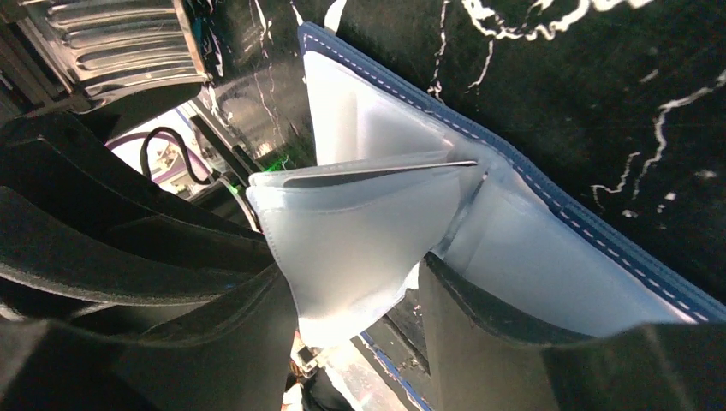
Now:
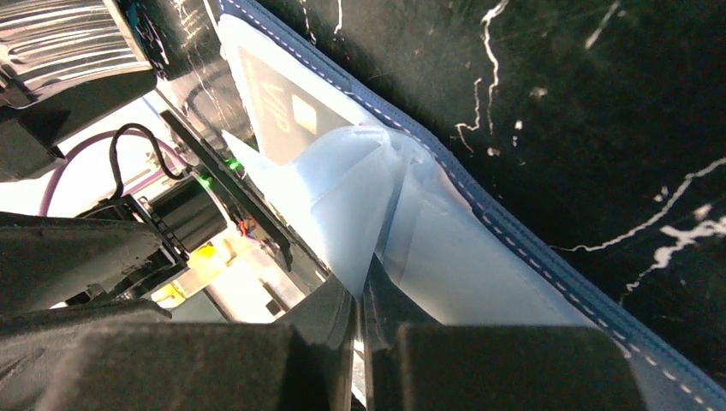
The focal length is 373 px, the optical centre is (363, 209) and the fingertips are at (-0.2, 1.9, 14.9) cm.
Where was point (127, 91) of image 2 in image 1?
[176, 99]
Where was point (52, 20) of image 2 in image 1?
[123, 30]
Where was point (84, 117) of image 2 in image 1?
[131, 121]
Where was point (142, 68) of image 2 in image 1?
[199, 79]
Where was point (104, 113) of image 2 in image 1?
[149, 118]
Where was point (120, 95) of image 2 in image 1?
[168, 102]
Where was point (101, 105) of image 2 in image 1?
[149, 111]
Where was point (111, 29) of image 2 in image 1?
[177, 41]
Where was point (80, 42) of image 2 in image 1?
[144, 52]
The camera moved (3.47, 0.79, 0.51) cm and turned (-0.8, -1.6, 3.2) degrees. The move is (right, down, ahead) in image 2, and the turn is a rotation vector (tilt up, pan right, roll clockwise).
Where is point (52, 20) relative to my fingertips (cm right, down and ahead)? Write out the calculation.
Same point in image 1: (123, 30)
Lens distortion: small
Corrected for the turn = (123, 30) rotated by (0.8, 1.6, -3.2) degrees = (126, 40)
Parallax in x = 126 - 52 = 74 px
Pixels from centre = 126 - 363 = -237 px
Depth = (focal length * move right - pixels from centre * move ahead) / parallax = (373 * 3.47 - (-237) * 0.51) / 74 = (1294.31 - (-120.87)) / 74 = 1415.18 / 74 = 19.1 cm
Right of the camera ~ -16.2 cm
Down from the camera ~ -9.8 cm
Offset = (right, down, depth) - fingertips = (-16.2, -9.8, 19.1) - (-0.2, 1.9, 14.9) = (-16.0, -11.7, 4.2) cm
Would closing now pinch that exact spot? no
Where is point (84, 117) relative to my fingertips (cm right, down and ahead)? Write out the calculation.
Same point in image 1: (131, 121)
Lens distortion: small
Corrected for the turn = (131, 121) rotated by (0.8, 1.6, -3.2) degrees = (140, 130)
Parallax in x = 140 - 84 = 56 px
Pixels from centre = 140 - 363 = -223 px
Depth = (focal length * move right - pixels from centre * move ahead) / parallax = (373 * 3.47 - (-223) * 0.51) / 56 = (1294.31 - (-113.73)) / 56 = 1408.04 / 56 = 25.1 cm
Right of the camera ~ -19.1 cm
Down from the camera ~ -6.2 cm
Offset = (right, down, depth) - fingertips = (-19.1, -6.2, 25.1) - (-0.2, 1.9, 14.9) = (-18.9, -8.1, 10.2) cm
Would closing now pinch that exact spot? no
